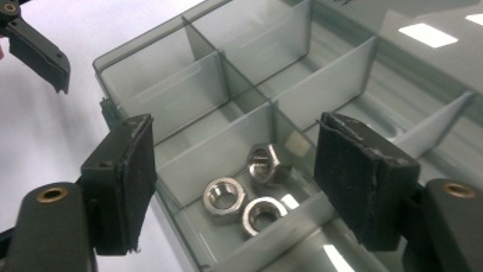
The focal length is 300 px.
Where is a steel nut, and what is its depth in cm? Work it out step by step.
Location: (270, 156)
Edges: (247, 164), (291, 164)
Span in the image = 291 - 247 = 44 px
Physical span ≈ 2.2 cm
Distance from the camera = focal length * physical span / span in the image = 300 * 2.2 / 44 = 15.0 cm
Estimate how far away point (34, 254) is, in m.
0.052
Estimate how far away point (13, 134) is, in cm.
23.0
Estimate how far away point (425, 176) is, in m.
0.147
